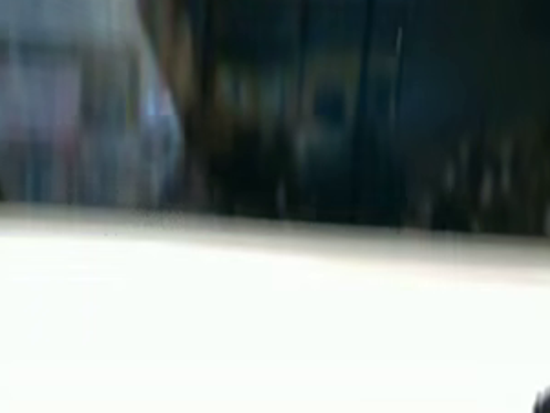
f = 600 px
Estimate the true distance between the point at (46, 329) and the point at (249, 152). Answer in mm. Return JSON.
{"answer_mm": 258}
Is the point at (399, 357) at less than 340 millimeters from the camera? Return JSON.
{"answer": false}
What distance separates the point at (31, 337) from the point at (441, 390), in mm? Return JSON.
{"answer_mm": 400}
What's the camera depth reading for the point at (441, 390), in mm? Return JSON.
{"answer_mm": 586}
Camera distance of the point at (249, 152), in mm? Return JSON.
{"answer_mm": 573}
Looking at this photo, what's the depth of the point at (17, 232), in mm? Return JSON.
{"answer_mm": 541}
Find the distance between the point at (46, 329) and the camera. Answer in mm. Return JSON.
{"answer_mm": 556}
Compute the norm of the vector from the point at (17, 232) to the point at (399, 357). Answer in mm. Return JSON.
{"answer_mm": 382}
